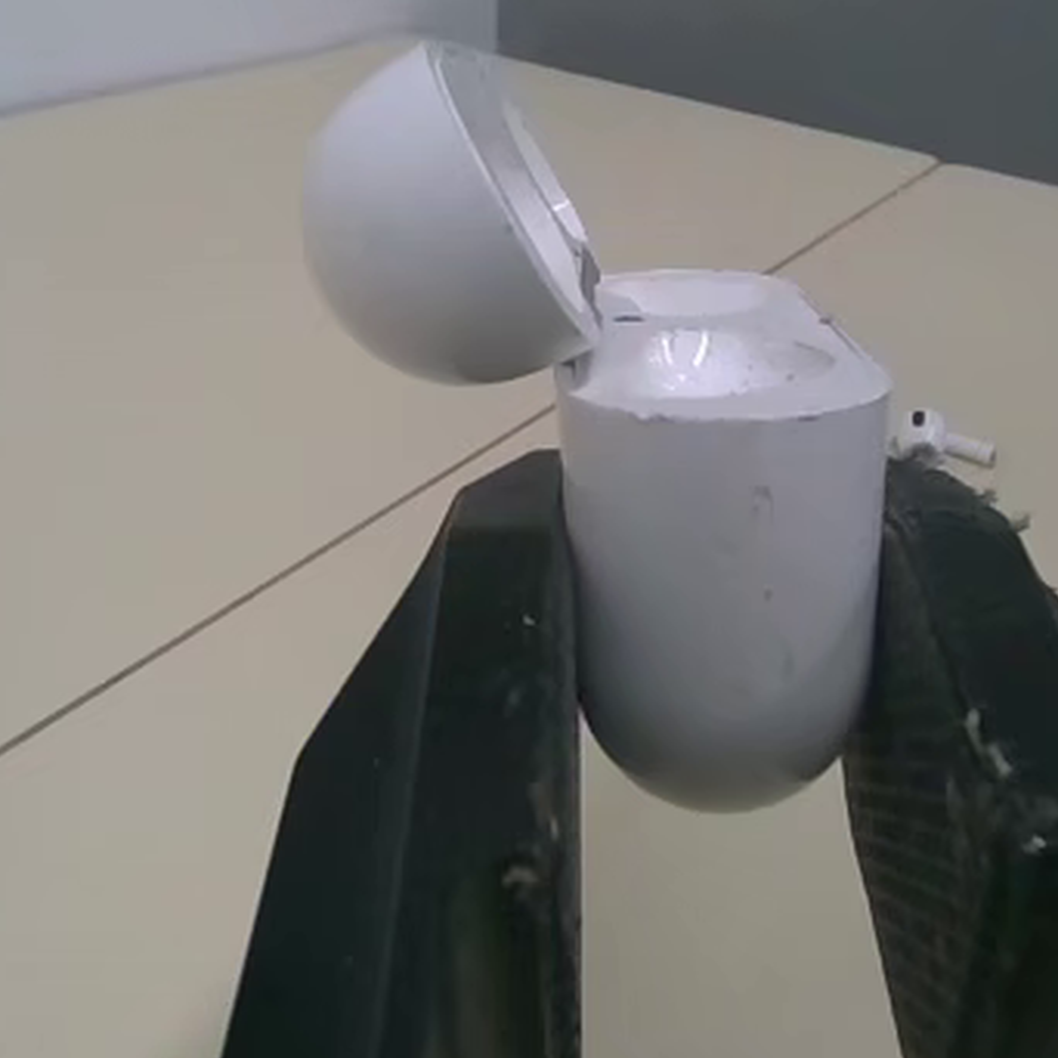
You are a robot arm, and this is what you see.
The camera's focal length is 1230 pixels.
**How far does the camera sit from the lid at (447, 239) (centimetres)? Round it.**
Roughly 7 cm.

